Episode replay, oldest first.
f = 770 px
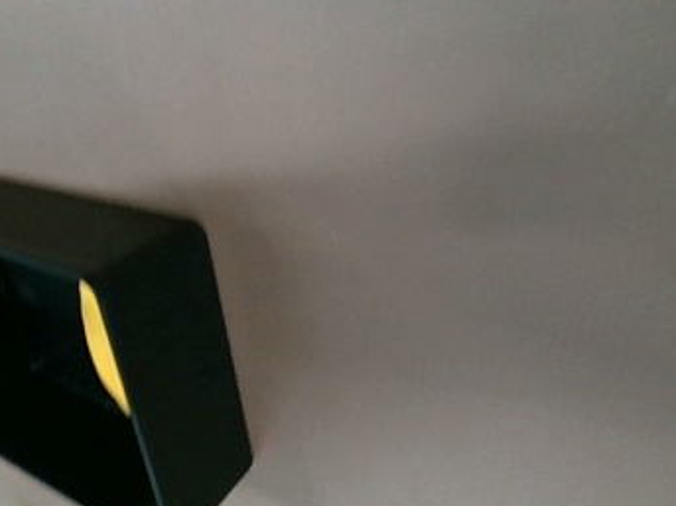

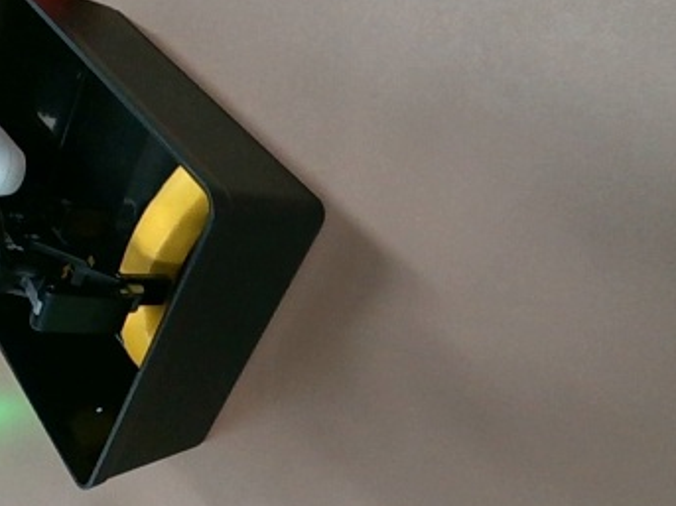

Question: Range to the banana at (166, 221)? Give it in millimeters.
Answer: The depth is 513 mm.

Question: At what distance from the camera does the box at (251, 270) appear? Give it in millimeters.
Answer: 457 mm, roughly.

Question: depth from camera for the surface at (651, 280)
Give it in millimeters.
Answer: Approximately 357 mm.

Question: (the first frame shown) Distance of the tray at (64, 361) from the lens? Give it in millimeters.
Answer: It's roughly 702 mm from the lens.

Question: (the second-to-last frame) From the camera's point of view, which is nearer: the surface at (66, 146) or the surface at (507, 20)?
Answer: The surface at (507, 20) is nearer.

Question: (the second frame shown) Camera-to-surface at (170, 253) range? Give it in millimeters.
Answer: That's 516 mm.

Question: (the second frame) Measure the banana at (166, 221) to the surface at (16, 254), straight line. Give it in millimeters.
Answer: The distance is about 121 mm.

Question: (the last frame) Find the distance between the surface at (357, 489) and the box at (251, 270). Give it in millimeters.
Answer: About 150 mm.

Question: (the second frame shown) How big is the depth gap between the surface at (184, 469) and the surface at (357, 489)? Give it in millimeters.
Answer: It's 111 mm deeper.

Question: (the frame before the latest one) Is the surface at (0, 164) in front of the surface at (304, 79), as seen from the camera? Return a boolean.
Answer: False

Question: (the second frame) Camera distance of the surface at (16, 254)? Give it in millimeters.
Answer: Estimated at 411 mm.

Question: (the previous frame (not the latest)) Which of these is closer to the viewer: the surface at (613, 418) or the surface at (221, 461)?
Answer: The surface at (613, 418), I think.

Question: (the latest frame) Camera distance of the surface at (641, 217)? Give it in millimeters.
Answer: The surface at (641, 217) sits about 361 mm away.

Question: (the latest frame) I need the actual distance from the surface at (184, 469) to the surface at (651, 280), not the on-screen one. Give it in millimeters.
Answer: They're about 374 mm apart.

